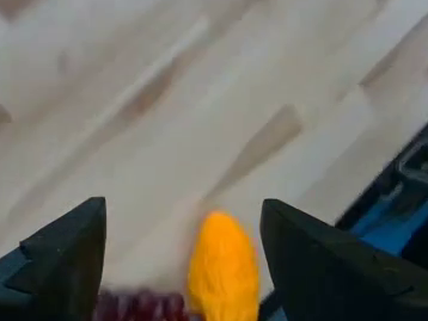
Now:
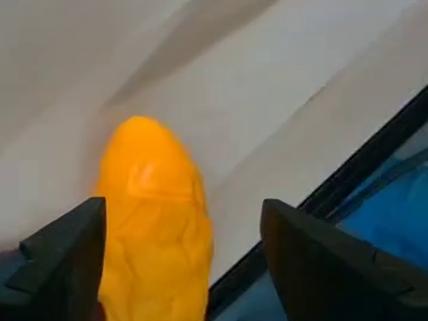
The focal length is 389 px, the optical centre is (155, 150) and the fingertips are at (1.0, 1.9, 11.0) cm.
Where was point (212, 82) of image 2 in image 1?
[253, 189]
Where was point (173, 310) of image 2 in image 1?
[242, 317]
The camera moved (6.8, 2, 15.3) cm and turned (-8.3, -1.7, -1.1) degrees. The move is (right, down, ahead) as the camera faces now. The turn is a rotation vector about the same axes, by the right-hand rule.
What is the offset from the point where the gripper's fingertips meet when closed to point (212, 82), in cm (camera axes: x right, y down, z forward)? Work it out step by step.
Match in image 1: (253, 189)
Lens distortion: small
Without the rotation = (253, 189) rotated by (8.3, 1.7, 1.1) degrees = (265, 135)
Parallax in x = 265 - 212 = 53 px
Pixels from centre = 265 - 155 = 110 px
Depth = (focal length * move right - pixels from centre * move ahead) / parallax = (389 * 6.8 - 110 * 15.3) / 53 = (2645.2 - 1683) / 53 = 962.2 / 53 = 18.2 cm
Right of the camera = (x - centre x) * depth / focal length = (212 - 155) * 18.2 / 389 = 2.7 cm
Down from the camera = (y - centre y) * depth / focal length = (82 - 150) * 18.2 / 389 = -3.2 cm
From the fingertips = (right, down, depth) - fingertips = (2.7, -3.2, 18.2) - (1.0, 1.9, 11.0) = (1.7, -5.1, 7.2) cm
If I closed now, would that point be between the fingertips? no
